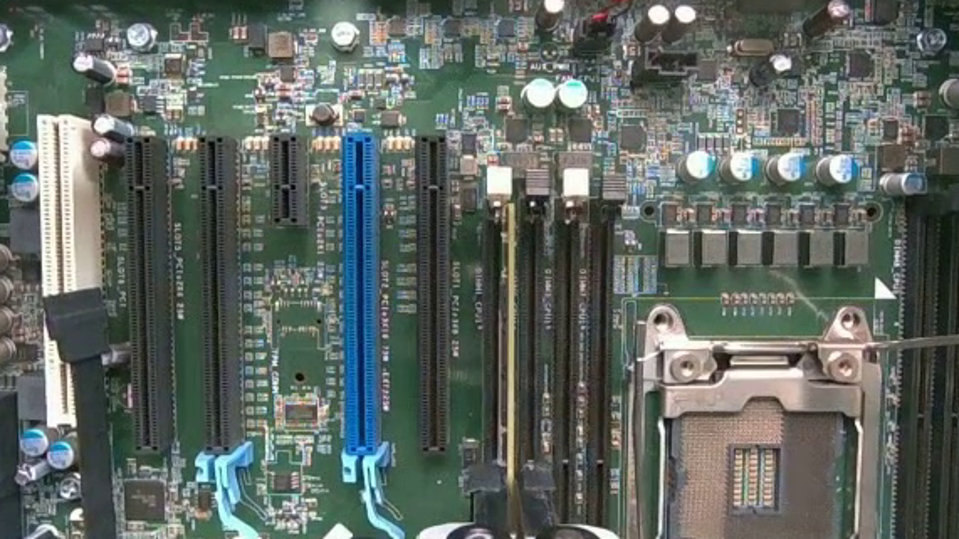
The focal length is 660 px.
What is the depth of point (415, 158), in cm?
18.7
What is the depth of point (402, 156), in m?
0.193
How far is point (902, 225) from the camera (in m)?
0.195
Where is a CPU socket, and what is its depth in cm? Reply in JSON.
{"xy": [754, 465], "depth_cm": 19.6}
